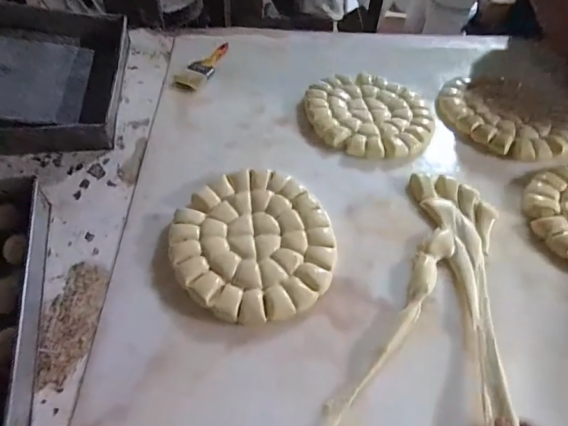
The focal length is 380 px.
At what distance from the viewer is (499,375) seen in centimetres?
49.8

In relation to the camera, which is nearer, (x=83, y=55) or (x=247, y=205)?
(x=247, y=205)

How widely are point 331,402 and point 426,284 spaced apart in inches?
8.94

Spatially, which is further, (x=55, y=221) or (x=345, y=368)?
(x=55, y=221)

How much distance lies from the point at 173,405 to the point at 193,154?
44.7 cm

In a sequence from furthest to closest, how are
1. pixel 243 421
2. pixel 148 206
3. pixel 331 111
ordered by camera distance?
pixel 331 111
pixel 148 206
pixel 243 421

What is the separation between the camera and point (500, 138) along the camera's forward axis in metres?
0.792

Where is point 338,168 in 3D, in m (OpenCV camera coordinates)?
(0.111, -0.091, 0.773)

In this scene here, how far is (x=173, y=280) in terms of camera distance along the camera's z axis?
56.7 centimetres

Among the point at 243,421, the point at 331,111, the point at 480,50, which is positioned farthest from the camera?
the point at 480,50

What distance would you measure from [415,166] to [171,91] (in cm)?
56.2

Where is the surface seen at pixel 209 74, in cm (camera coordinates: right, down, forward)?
(-17.7, -32.6, 89.7)

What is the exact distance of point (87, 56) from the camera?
2.909 feet

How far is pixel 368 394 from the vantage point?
490mm

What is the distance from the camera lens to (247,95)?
33.23 inches

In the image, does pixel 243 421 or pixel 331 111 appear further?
pixel 331 111

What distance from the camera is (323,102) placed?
0.835 m

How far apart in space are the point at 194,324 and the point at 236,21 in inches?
85.92

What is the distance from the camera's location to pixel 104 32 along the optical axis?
3.009 ft

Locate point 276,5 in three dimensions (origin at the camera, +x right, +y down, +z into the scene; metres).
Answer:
(-0.048, -1.250, 2.291)

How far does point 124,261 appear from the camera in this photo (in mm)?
602

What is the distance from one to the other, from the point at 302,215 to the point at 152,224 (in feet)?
0.833

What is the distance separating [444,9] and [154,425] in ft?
8.920
